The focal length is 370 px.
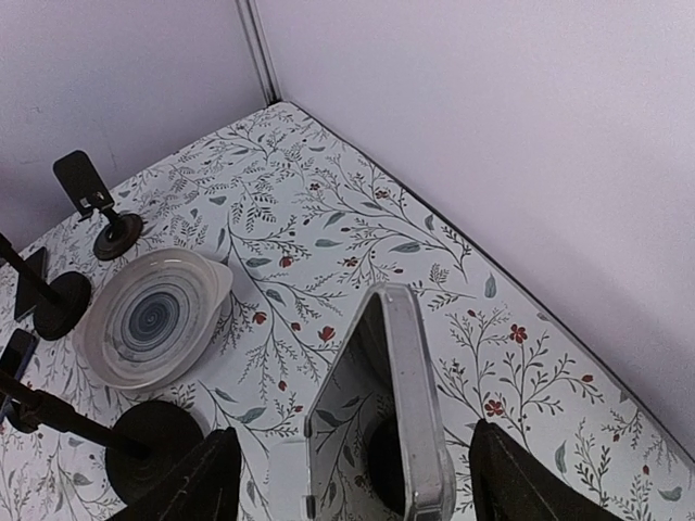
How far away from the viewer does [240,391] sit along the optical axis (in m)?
0.32

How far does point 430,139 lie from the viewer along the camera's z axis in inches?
14.90

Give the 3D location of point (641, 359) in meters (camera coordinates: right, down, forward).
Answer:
(0.251, 0.087, 0.241)

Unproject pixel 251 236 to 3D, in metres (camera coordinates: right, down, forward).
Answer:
(-0.120, -0.028, 0.447)

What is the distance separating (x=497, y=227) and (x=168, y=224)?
434 millimetres

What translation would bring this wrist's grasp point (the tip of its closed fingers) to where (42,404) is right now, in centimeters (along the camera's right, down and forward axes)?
(-19.7, 4.1, 7.4)

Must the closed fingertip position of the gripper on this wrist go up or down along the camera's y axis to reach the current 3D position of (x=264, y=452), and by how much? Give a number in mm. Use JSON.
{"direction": "down", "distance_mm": 112}

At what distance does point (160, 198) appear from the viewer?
1.774 feet

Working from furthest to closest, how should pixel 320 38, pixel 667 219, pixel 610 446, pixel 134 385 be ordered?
pixel 320 38, pixel 134 385, pixel 610 446, pixel 667 219

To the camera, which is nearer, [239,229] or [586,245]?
[586,245]

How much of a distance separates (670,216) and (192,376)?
1.383 feet

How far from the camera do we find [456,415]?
0.28 m

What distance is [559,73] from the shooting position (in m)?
0.20

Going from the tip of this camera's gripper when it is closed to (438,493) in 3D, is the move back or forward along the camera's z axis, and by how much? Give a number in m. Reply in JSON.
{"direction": "back", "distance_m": 0.026}

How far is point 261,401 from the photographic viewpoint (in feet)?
1.02

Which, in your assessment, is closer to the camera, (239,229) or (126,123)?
(239,229)

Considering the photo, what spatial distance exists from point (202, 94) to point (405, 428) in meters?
0.75

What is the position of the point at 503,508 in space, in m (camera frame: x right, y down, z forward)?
(0.039, 0.063, 0.073)

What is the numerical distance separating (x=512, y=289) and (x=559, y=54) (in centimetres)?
22.5

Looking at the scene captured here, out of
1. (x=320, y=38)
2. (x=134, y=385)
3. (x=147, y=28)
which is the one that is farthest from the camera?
(x=147, y=28)

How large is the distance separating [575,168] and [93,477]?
514 mm

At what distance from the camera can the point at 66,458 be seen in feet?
0.92

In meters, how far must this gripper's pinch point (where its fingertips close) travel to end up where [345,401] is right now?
0.07

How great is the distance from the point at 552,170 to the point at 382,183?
0.808 ft

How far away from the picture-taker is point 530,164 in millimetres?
272

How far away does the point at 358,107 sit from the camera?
47.7 cm

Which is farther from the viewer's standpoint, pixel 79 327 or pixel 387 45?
pixel 79 327
